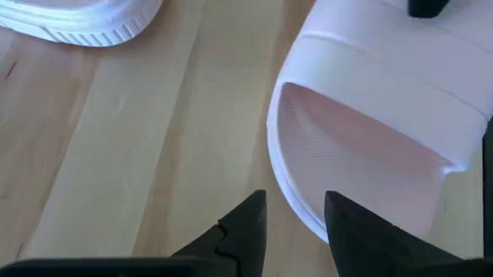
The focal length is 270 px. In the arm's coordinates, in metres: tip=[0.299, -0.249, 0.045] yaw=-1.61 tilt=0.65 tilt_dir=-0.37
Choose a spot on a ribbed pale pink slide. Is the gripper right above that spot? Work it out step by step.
Ribbed pale pink slide: at (366, 146)
Spot straight below the gripper: (271, 209)
Offset right in the picture ≈ 0.045 m
Offset up in the picture ≈ 0.032 m
Picture right, in the arm's axes = (cos(yaw), sin(yaw)) = (cos(-1.61), sin(-1.61)) = (-0.039, -0.999)
Picture up, in the arm's axes = (-sin(yaw), cos(yaw)) = (0.999, -0.039)
Move = offset right · picture right + offset up · picture up = 0.045 · (-0.039, -0.999) + 0.032 · (0.999, -0.039) = (0.030, -0.046) m
New position = tip + move = (0.299, -0.249) + (0.030, -0.046) = (0.329, -0.295) m
Distance to move = √(0.030² + (-0.046)²) = 0.055 m
Lined up (within 0.02 m)? 0.055 ≥ 0.02, so no
